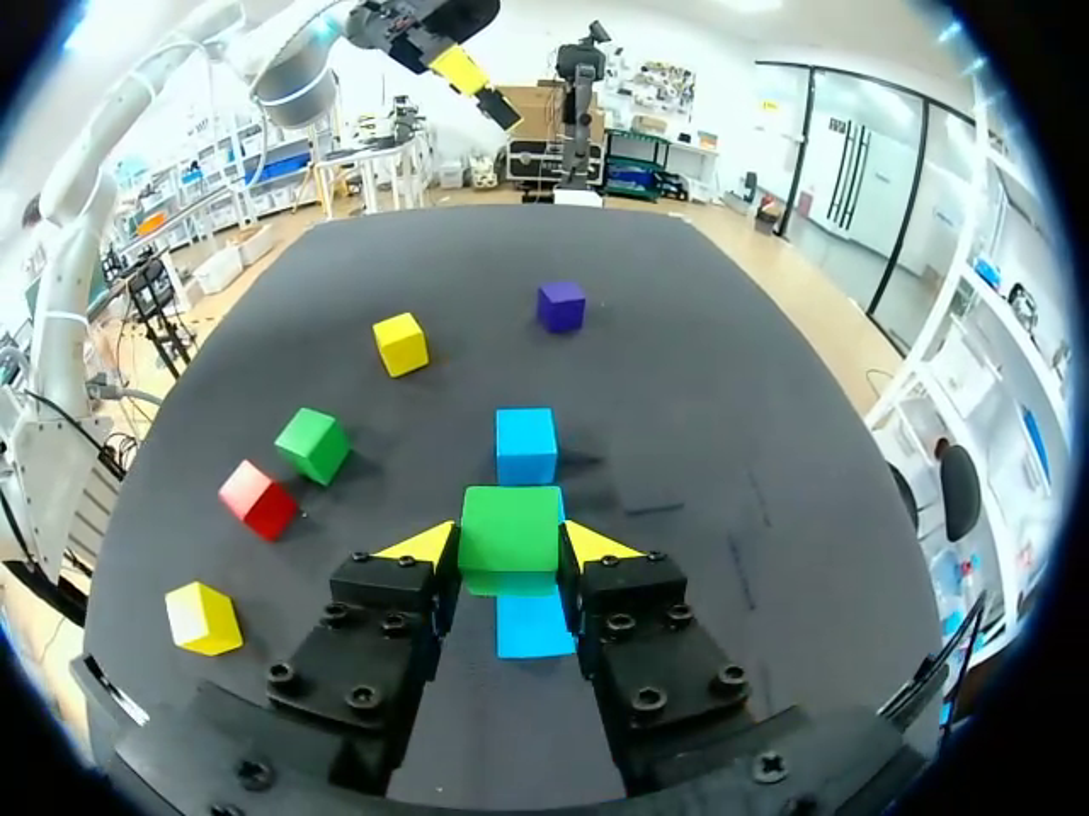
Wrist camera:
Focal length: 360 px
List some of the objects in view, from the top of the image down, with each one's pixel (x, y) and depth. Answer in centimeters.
cardboard box: [540, 109], 268.4 cm
cardboard box: [645, 124], 306.2 cm
purple cube: [560, 305], 27.3 cm
yellow cube: [400, 340], 23.6 cm
blue cube: [526, 446], 17.6 cm
red cube: [249, 493], 14.5 cm
blue cube: [528, 628], 11.5 cm

